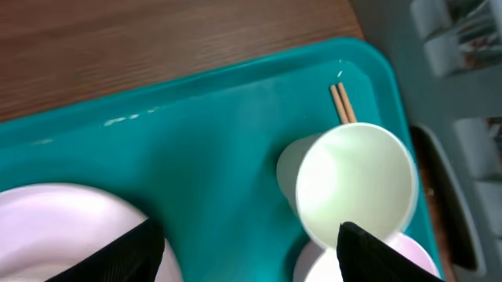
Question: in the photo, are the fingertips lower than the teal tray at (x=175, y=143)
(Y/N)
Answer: Y

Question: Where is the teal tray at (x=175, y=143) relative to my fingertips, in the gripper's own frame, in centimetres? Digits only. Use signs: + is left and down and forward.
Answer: (6.5, 2.6, 12.6)

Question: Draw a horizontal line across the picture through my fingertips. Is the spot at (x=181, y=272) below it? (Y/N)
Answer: Y

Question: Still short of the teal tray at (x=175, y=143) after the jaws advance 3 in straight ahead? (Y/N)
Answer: Y

